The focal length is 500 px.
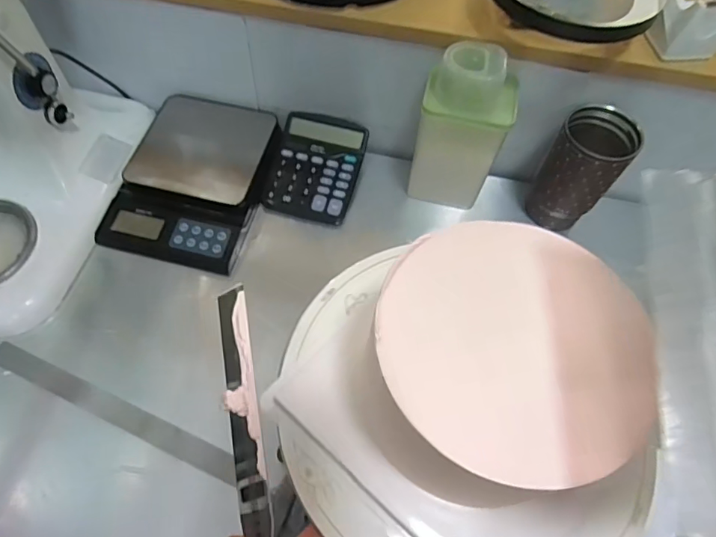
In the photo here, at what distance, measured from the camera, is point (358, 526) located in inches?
13.89

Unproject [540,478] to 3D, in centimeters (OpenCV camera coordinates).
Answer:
(9.2, 10.7, 25.9)

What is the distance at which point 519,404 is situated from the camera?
0.917ft

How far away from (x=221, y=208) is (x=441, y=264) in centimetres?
38.6

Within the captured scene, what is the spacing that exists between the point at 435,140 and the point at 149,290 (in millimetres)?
551

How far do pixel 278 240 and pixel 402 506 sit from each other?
37.9 cm

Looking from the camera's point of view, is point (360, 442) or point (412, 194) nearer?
point (360, 442)

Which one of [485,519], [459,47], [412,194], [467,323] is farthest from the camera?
[412,194]

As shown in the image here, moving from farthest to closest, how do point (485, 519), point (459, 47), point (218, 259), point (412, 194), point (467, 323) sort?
point (412, 194)
point (218, 259)
point (459, 47)
point (485, 519)
point (467, 323)

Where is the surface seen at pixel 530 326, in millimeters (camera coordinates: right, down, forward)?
(102, 34, 301)

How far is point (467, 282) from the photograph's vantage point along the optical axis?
0.316 m

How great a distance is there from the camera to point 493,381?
0.287 m

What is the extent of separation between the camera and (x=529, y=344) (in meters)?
0.297

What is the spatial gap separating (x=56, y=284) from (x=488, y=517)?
540 mm

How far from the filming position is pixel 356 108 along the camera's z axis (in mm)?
670

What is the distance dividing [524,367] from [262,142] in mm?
503

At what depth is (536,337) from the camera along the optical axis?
297 millimetres

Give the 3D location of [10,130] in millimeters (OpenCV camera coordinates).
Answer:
(-419, -166, 574)

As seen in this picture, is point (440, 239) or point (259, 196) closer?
point (440, 239)

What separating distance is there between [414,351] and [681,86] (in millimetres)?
479

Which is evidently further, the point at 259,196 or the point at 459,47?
the point at 259,196

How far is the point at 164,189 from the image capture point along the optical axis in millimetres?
625

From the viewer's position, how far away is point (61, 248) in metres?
0.600
